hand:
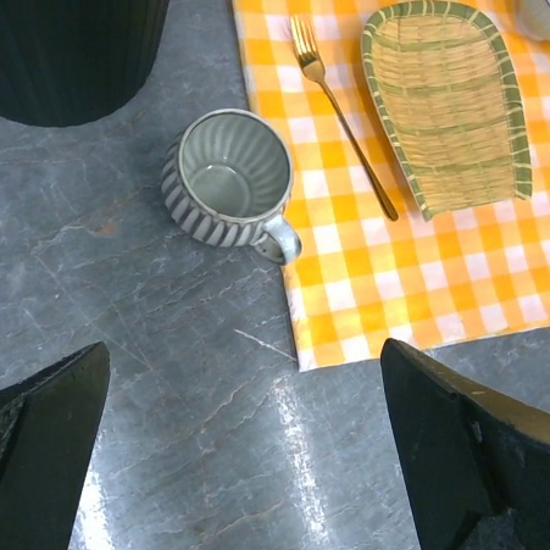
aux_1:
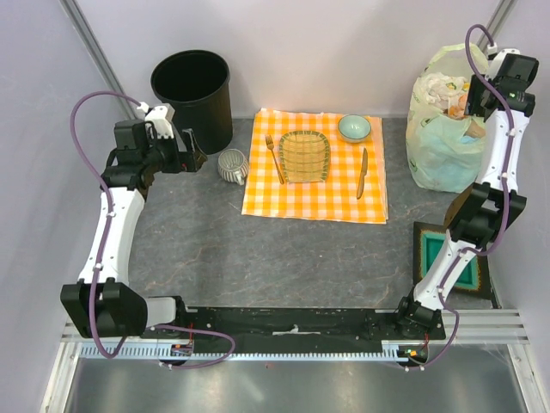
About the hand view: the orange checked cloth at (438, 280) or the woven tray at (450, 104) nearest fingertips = The orange checked cloth
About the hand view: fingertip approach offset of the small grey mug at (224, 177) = 0.26 m
